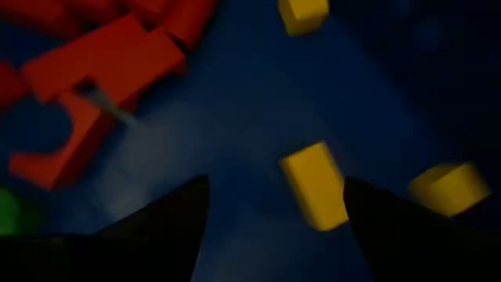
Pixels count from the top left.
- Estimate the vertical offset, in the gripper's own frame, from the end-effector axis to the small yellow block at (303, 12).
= up: 0.081 m
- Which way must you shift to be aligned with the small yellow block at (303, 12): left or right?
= right
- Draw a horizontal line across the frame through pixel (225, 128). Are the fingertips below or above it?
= below
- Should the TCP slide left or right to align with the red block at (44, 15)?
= left
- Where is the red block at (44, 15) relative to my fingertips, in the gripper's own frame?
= left: 0.153 m; up: 0.076 m; forward: 0.095 m
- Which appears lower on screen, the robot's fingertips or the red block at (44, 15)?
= the robot's fingertips
